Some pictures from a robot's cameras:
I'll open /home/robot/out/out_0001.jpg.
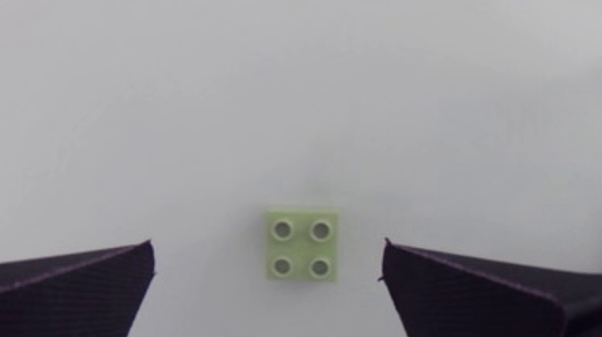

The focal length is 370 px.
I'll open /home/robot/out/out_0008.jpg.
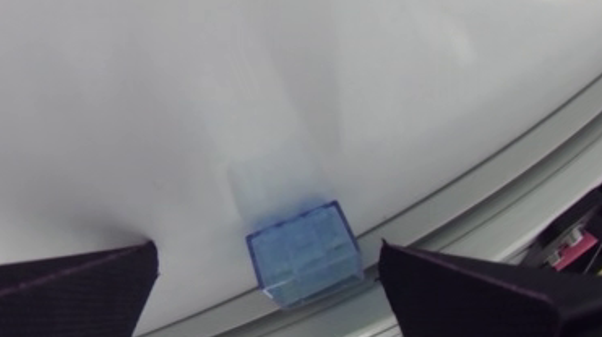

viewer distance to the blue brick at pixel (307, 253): 4.3 inches.
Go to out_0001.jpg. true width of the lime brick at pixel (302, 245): 1.2 inches.
